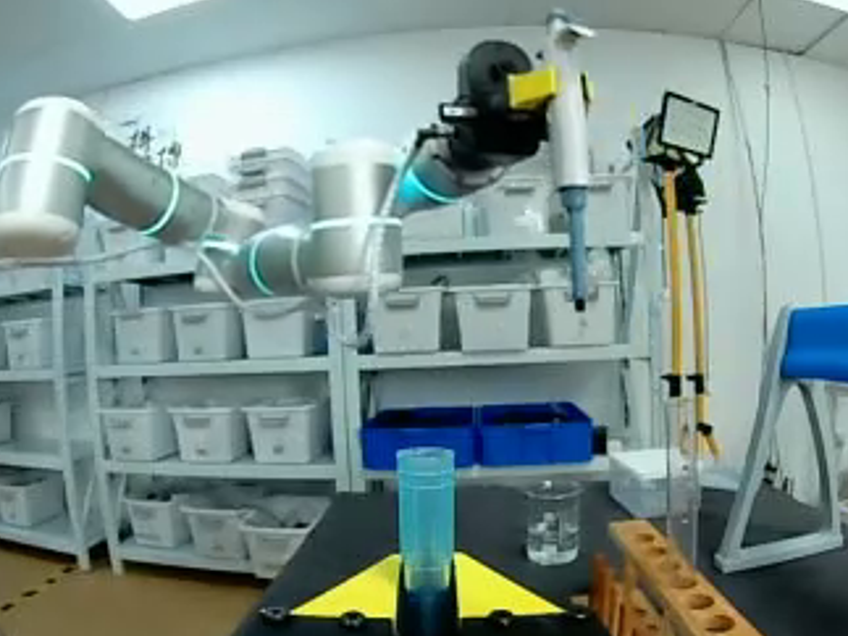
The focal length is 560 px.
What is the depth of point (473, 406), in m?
2.576
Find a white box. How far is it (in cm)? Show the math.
Pixel: (492, 311)
Edges: (458, 318), (529, 318)
Span in pixels = 529 − 458 = 71 px
Actual span ≈ 25.1 cm
Depth = focal length × actual span / span in pixels = 560 × 25.1 / 71 = 198.0 cm
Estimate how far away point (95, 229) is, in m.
2.145
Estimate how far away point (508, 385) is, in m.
2.559
